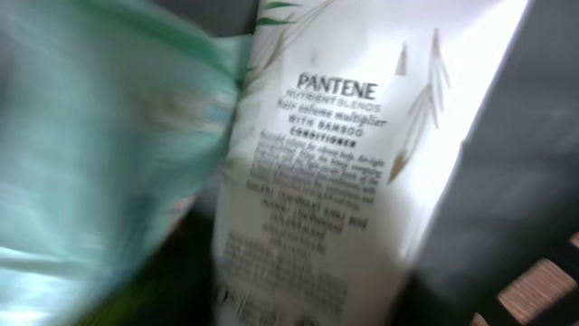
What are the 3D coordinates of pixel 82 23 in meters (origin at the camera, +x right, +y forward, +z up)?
(-0.074, 0.104, 0.050)

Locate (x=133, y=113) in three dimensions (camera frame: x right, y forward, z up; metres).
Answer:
(-0.061, 0.113, 0.019)

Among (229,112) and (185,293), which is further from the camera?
(229,112)

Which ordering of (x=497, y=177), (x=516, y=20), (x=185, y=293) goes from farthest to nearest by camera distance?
(x=497, y=177) > (x=516, y=20) > (x=185, y=293)

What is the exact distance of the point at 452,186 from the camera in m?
0.131

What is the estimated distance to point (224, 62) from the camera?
0.359 ft

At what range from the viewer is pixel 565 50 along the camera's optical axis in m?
0.112

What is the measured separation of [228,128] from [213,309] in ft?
0.223

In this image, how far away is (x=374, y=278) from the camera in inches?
2.71

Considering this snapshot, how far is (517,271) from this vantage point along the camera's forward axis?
126 millimetres

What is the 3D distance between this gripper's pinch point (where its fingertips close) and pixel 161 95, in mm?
79

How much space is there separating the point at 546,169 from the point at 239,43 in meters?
0.139

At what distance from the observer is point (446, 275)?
5.61 inches

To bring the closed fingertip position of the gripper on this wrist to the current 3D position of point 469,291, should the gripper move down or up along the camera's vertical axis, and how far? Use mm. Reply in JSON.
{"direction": "down", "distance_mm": 26}

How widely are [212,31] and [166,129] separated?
4.1cm

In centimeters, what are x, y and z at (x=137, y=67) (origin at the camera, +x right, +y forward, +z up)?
(-5.7, 10.9, 3.6)

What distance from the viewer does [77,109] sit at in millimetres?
112

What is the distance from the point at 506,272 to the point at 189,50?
16.2 centimetres

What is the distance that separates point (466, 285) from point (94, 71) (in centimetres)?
18.4

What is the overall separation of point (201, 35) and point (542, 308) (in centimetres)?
16.6

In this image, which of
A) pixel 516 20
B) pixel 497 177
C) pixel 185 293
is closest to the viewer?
pixel 185 293

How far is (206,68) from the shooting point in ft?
0.362

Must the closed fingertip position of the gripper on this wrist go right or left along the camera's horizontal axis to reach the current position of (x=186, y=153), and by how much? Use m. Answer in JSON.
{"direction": "left", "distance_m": 0.041}

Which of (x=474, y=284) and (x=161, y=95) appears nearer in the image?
(x=161, y=95)

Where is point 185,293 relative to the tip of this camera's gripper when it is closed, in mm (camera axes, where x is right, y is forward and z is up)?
(-25, -24, 2)

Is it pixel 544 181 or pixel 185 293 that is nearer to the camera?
pixel 185 293

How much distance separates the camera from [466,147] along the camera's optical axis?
12.5 cm
